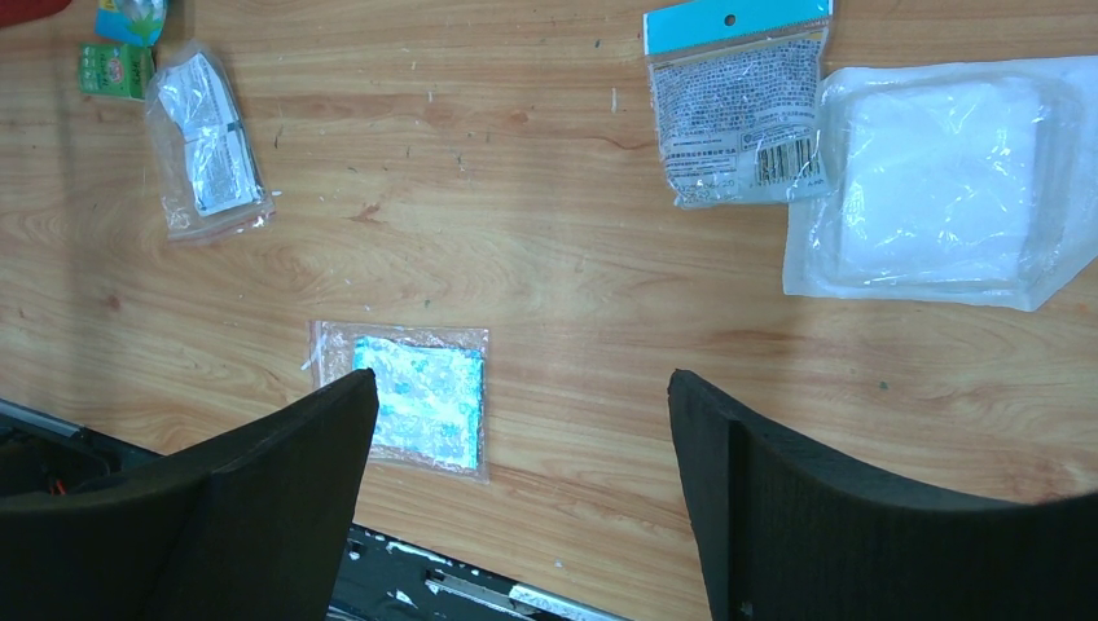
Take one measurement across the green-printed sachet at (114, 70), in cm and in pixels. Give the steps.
Physical size ≈ 3.4 cm
Endpoints: (112, 96), (118, 44)
Apparent size = √((118 - 112)² + (96 - 44)²) = 52 px
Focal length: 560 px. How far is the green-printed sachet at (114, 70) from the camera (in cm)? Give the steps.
Depth = focal length · physical size / apparent size = 560 · 3.4 / 52 = 36.6 cm
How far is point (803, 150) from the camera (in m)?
0.224
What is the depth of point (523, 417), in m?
0.309
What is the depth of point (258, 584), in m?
0.088
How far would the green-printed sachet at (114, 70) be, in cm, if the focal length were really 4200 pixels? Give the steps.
Depth = focal length · physical size / apparent size = 4200 · 3.4 / 52 = 274.6 cm
